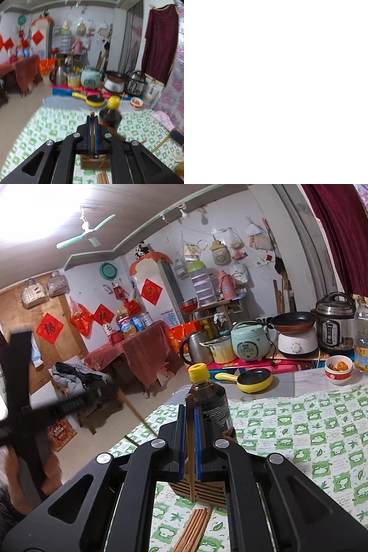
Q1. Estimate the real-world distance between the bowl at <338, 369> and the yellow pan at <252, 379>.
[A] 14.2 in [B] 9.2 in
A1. A

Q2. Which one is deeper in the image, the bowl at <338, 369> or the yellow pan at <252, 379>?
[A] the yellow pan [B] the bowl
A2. A

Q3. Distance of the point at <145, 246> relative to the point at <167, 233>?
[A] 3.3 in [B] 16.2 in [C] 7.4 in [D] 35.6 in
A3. B

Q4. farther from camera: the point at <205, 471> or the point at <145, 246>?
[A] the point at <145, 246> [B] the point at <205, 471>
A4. A

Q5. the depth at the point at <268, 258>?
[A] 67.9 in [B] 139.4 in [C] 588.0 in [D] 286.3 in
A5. A

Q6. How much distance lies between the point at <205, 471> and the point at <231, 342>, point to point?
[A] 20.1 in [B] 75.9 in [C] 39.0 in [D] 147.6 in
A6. C

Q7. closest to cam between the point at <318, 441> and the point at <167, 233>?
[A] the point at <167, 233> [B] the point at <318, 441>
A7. B

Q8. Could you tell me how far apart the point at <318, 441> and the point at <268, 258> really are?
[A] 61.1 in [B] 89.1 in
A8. B

